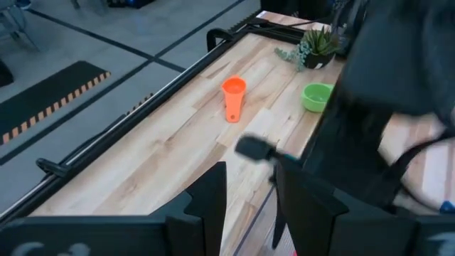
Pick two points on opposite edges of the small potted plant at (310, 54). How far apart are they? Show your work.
Real size ≈ 9.4 cm
Endpoints: (302, 38), (318, 68)
Size in pixels = √((318 − 302)² + (68 − 38)²) = 34 px
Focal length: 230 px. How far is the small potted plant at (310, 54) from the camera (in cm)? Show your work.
Depth = focal length × real size / size in pixels = 230 × 9.4 / 34 = 63.6 cm
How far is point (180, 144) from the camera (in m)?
0.517
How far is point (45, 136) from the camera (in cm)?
171.2
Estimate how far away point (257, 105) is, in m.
0.589
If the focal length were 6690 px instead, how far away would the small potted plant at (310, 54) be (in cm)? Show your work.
Depth = focal length × real size / size in pixels = 6690 × 9.4 / 34 = 1849.6 cm
